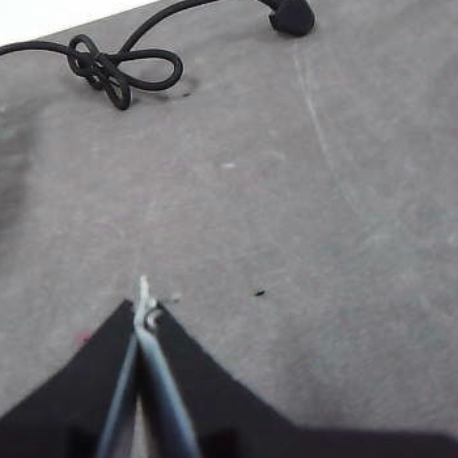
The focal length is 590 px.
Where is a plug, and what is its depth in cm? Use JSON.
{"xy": [289, 16], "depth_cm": 51.1}
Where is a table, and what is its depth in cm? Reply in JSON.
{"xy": [394, 177], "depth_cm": 33.3}
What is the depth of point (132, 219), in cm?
37.0
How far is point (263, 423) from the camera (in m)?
0.079
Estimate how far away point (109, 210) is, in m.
0.385
